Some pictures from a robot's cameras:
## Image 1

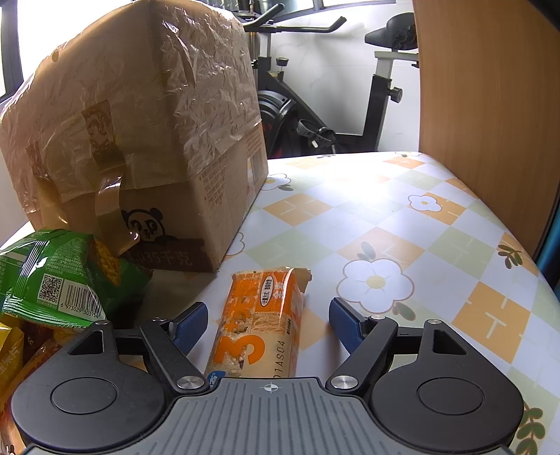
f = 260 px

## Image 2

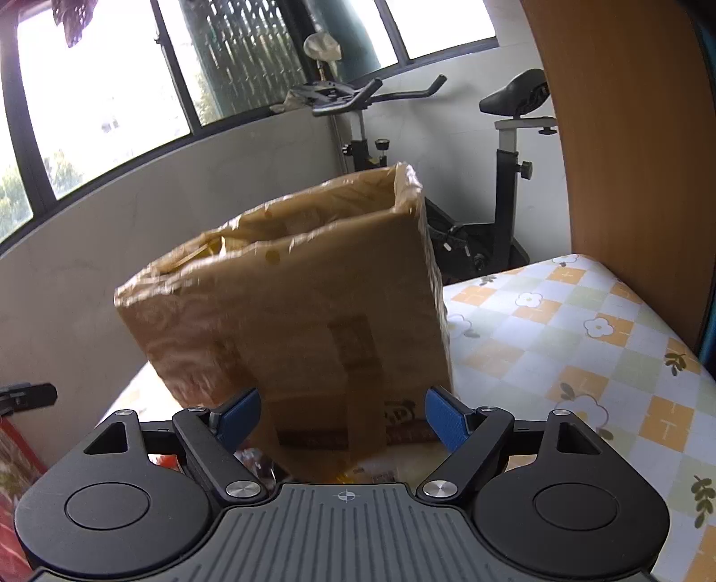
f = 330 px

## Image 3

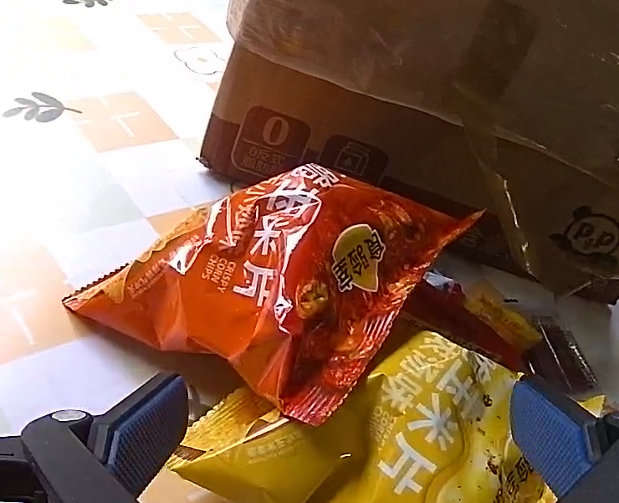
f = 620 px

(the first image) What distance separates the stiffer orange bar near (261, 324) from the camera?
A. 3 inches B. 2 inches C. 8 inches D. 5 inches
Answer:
D. 5 inches
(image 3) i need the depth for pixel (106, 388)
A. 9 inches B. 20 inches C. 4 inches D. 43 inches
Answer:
A. 9 inches
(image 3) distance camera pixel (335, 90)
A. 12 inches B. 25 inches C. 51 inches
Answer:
A. 12 inches
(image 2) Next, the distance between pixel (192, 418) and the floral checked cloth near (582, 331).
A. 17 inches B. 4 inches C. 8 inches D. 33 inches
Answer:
A. 17 inches
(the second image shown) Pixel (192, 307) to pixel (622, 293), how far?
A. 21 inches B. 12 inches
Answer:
A. 21 inches
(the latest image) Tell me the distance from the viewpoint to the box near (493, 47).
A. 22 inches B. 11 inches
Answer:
B. 11 inches
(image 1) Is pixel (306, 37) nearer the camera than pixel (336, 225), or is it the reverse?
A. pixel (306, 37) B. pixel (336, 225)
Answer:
B. pixel (336, 225)
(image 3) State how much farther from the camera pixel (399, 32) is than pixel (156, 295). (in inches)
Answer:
2 inches
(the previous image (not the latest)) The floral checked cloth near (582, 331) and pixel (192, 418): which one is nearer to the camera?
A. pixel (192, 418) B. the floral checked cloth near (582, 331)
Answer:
A. pixel (192, 418)
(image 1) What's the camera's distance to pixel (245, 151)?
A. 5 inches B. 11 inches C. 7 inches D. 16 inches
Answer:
B. 11 inches
